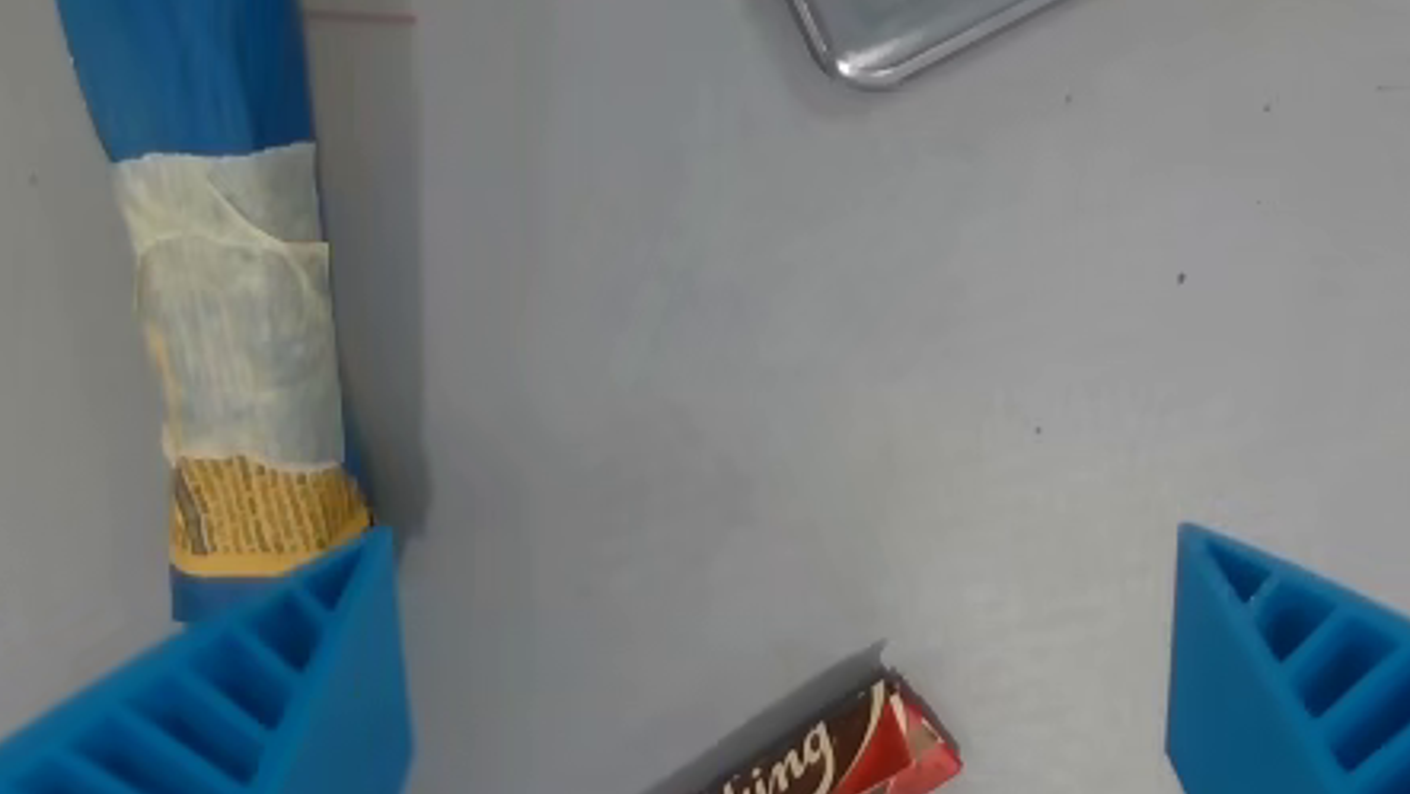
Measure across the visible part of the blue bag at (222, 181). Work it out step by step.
True size ≈ 3.3 cm
Opposite edges: (118, 201), (318, 163)
Size in the image = √((318 - 118)² + (201 - 163)²) = 204 px
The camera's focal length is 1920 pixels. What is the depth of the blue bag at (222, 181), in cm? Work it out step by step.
Distance from the camera = focal length × true size / size in the image = 1920 × 3.3 / 204 = 31.1 cm
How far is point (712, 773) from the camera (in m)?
0.396
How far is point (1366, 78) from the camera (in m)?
0.336
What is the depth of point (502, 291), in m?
0.351
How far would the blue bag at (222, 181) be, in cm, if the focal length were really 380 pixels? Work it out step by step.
Distance from the camera = focal length × true size / size in the image = 380 × 3.3 / 204 = 6.1 cm
